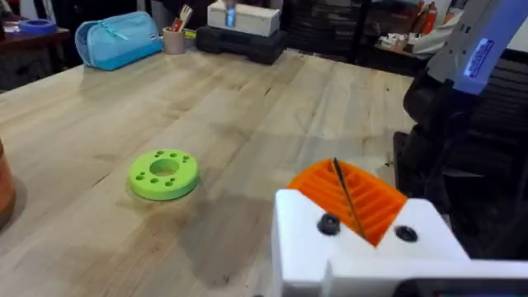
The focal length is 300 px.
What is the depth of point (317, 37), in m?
1.64
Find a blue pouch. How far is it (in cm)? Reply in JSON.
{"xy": [116, 40], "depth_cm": 68.7}
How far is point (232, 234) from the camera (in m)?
0.35
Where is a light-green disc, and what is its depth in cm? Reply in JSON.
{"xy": [163, 177], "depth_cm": 38.6}
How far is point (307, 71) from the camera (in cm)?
83.7
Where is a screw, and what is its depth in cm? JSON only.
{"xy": [327, 230], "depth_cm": 11.2}
